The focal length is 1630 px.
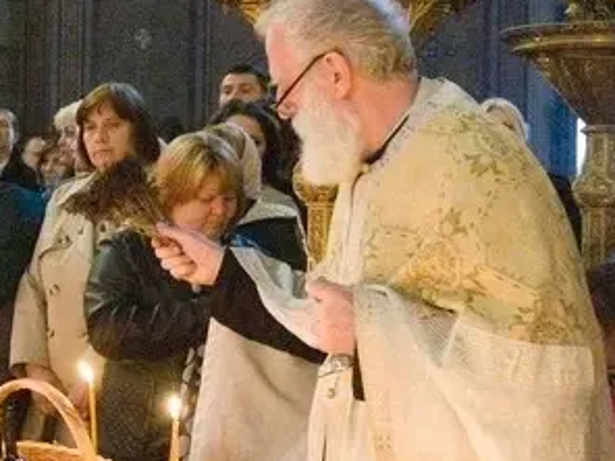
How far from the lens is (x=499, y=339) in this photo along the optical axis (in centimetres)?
271

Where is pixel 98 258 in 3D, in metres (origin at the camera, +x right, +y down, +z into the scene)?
(-0.53, 0.07, 4.16)

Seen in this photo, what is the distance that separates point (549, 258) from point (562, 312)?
0.10 m

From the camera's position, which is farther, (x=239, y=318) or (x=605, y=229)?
(x=605, y=229)

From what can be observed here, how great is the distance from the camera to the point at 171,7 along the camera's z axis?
487 inches

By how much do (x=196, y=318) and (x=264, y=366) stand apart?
1.00 feet

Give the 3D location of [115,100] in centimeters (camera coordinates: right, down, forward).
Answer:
(-54, -37, 462)

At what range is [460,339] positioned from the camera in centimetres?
273

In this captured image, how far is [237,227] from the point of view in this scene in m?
4.08

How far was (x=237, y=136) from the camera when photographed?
14.1 feet

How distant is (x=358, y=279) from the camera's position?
9.72 ft

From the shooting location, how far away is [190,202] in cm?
395

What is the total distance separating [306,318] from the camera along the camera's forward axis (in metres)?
2.82

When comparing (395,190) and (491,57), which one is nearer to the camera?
(395,190)

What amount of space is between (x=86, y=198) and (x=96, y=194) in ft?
0.17

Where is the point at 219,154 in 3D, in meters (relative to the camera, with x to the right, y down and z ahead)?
(-0.21, -0.18, 3.96)

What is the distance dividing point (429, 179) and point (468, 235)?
0.13 metres

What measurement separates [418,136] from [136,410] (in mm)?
1512

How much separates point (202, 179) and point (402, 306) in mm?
1262

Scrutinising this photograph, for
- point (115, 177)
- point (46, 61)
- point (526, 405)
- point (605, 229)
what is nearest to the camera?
point (526, 405)

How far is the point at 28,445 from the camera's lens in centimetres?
319

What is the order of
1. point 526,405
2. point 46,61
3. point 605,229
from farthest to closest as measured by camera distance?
1. point 46,61
2. point 605,229
3. point 526,405
